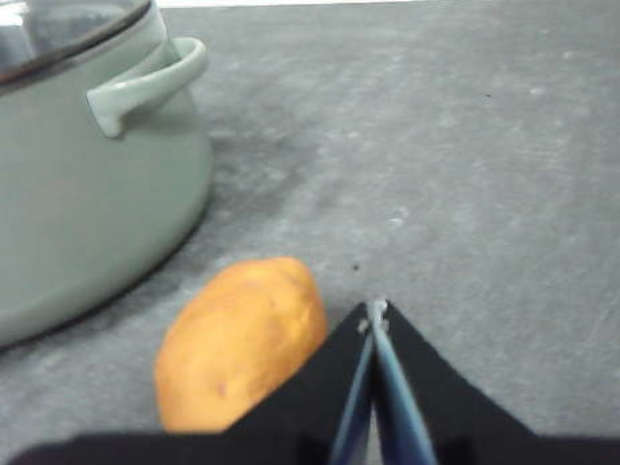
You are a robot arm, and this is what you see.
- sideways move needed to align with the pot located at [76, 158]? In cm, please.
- Left: 14.1 centimetres.
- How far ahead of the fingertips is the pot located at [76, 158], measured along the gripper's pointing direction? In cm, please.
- 16.0 centimetres.
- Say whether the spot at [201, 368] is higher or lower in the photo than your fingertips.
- Lower.
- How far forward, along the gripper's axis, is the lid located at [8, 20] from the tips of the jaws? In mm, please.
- 298 millimetres.
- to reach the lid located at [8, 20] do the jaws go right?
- Nope.
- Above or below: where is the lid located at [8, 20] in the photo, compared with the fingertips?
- Above.
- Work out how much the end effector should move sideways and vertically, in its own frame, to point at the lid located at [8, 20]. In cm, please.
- Left: 23.9 centimetres / up: 3.9 centimetres.
